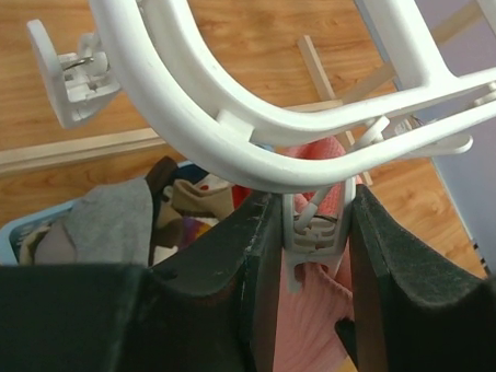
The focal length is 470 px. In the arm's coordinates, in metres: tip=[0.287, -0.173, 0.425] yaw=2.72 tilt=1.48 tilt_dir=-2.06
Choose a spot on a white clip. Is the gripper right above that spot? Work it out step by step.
White clip: at (318, 231)
Spot straight below the gripper: (317, 190)
Offset right in the picture: about -0.004 m
Offset up in the picture: about -0.017 m
Picture right, in the arm's axes = (cos(yaw), sin(yaw)) = (cos(2.72), sin(2.72)) = (-0.912, 0.409)
Picture up, in the arm's axes = (-sin(yaw), cos(yaw)) = (-0.409, -0.912)
Move = offset right * picture right + offset up * picture up = -0.004 * (-0.912, 0.409) + (-0.017) * (-0.409, -0.912) = (0.011, 0.014) m
Goal = tip + move = (0.287, -0.173) + (0.011, 0.014) = (0.298, -0.159) m
Length of the move = sqrt(0.011^2 + 0.014^2) = 0.018 m
Lined up (within 0.02 m)? 0.018 < 0.02, so yes
